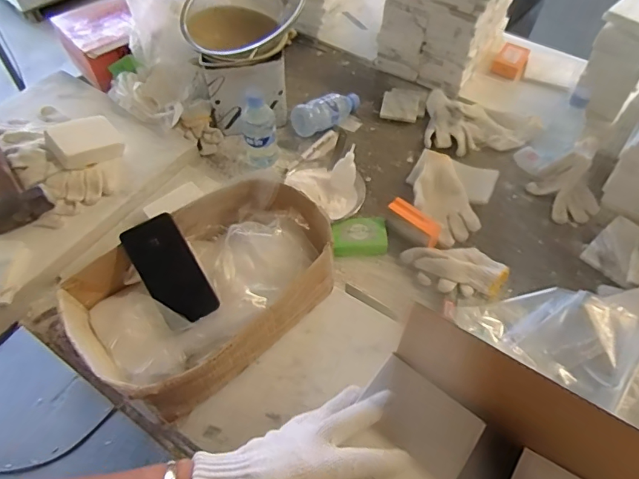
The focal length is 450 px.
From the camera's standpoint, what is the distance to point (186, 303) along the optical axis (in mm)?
651

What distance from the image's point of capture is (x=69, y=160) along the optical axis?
768 mm

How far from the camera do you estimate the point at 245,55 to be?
2.524 ft

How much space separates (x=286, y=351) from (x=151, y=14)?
2.277ft

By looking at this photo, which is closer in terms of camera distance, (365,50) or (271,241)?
(271,241)

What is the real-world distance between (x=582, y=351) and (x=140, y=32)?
0.944m

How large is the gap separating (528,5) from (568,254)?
166.7 centimetres

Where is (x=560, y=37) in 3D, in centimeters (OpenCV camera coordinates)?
(107.2, -90.0, 201.9)

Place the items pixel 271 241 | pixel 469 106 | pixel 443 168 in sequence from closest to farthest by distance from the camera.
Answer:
1. pixel 271 241
2. pixel 443 168
3. pixel 469 106

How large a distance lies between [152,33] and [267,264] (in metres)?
0.543

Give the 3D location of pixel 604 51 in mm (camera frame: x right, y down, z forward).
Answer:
(543, -359, 865)

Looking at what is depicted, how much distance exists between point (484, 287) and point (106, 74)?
0.853 metres

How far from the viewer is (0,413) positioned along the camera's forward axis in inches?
52.85

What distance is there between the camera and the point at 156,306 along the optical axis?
0.647 metres

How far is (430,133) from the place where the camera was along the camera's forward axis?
91.7cm

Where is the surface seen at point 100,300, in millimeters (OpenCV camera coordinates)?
(-319, 90, 662)

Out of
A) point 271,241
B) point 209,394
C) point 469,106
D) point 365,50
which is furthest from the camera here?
point 365,50

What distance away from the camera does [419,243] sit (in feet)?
2.494

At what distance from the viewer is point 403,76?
40.12 inches

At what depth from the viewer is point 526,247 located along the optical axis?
77.9cm

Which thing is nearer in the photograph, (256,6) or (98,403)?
(256,6)

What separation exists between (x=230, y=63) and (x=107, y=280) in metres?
0.419

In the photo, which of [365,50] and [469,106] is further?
[365,50]
